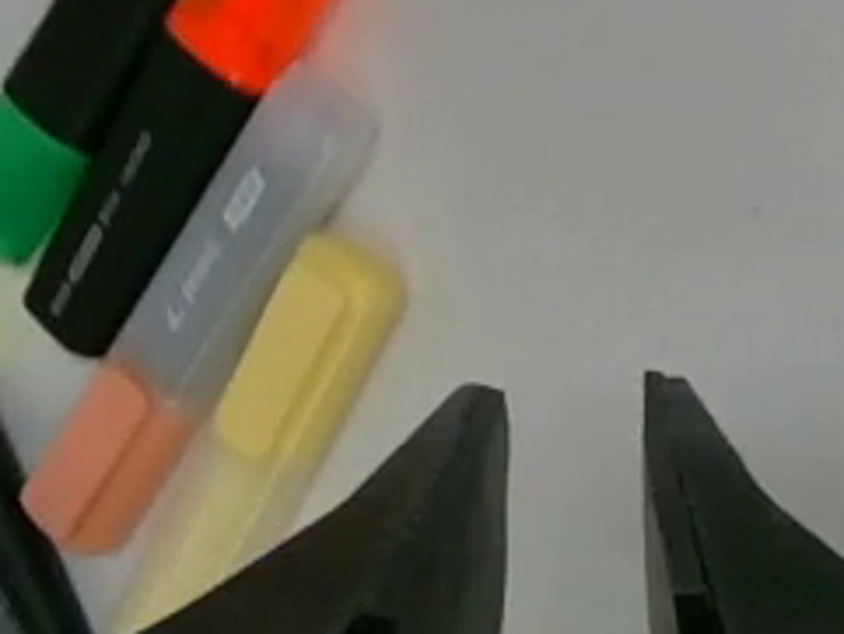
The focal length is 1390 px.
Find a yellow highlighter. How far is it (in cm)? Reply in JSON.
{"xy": [341, 299], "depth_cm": 26.2}
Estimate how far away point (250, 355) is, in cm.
27.0
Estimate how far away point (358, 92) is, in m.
0.28
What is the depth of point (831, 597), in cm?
8.8
